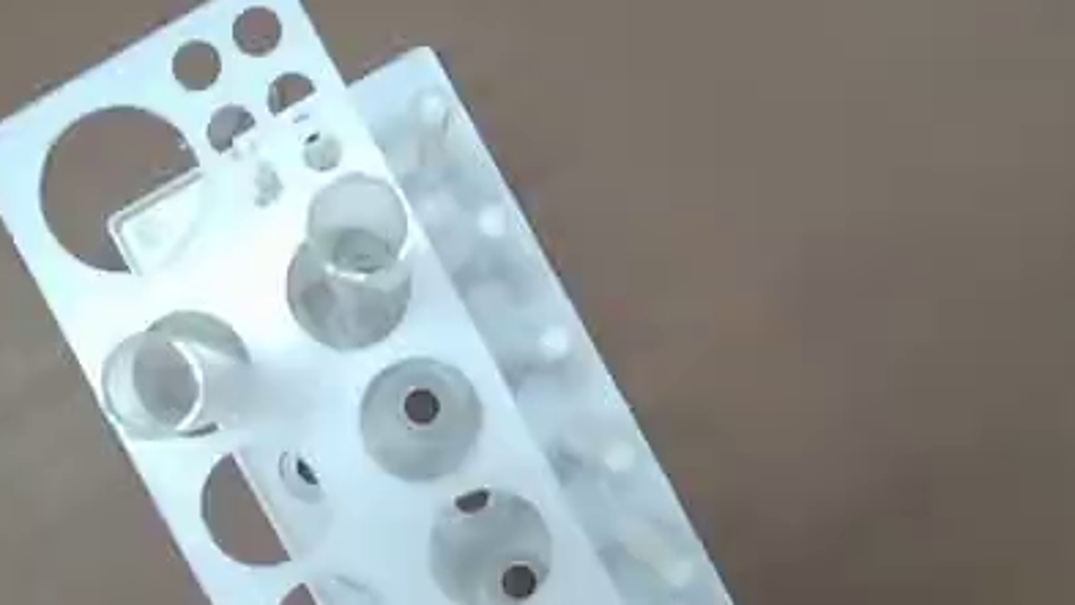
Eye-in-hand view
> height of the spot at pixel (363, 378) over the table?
9.7cm
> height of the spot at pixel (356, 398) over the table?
9.7cm
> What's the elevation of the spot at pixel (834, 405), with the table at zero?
0.0cm
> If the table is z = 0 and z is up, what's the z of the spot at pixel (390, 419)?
9.5cm
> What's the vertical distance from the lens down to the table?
29.4cm
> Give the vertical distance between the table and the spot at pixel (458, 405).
9.5cm
